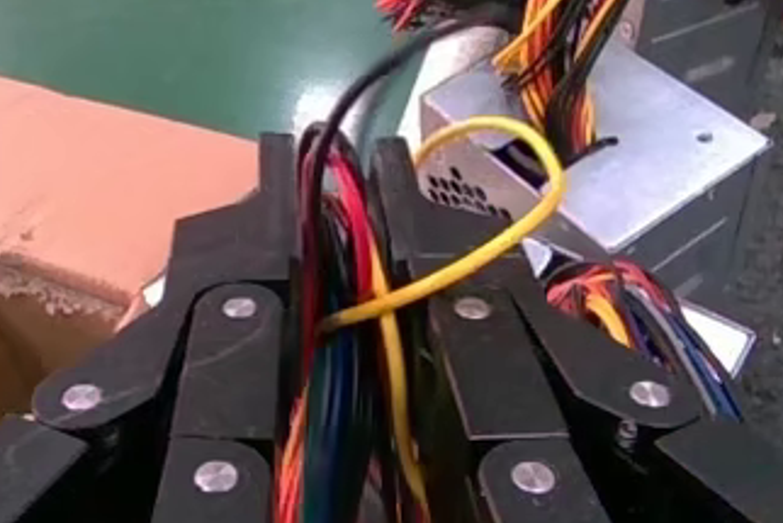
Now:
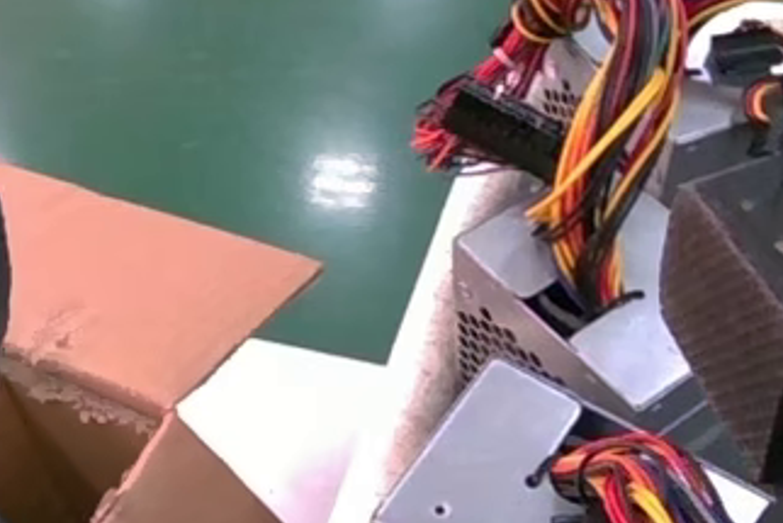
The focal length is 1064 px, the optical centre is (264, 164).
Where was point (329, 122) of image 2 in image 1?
[310, 48]
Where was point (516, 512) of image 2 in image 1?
hidden
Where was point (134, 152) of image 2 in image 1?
[114, 86]
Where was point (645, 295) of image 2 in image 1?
[619, 142]
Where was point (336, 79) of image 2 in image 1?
[316, 6]
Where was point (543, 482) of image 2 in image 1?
hidden
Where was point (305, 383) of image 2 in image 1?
hidden
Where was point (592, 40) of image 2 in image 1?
out of view
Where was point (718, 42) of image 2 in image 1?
out of view
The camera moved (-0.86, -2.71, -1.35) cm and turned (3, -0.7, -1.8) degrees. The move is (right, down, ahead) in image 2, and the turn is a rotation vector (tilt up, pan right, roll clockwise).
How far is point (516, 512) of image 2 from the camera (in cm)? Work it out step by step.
Same point in image 1: hidden, so can't triangulate
Estimated depth ≈ 27.8 cm
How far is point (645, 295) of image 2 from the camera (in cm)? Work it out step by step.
Same point in image 1: (619, 142)
Lens distortion: small
With the camera's turn undone = (619, 142) rotated by (-3, 0.7, 1.8) degrees = (633, 209)
Disparity in y = 209 - 295 = -86 px
Pixels from centre = 209 - 164 = 45 px
Depth = (focal length · move down - pixels from centre · move ahead) / disparity = (1064 · (-2.71) - 45 · (-1.35)) / (-86) = (-2883.44 - (-60.75)) / (-86) = -2822.69 / (-86) = 32.8 cm
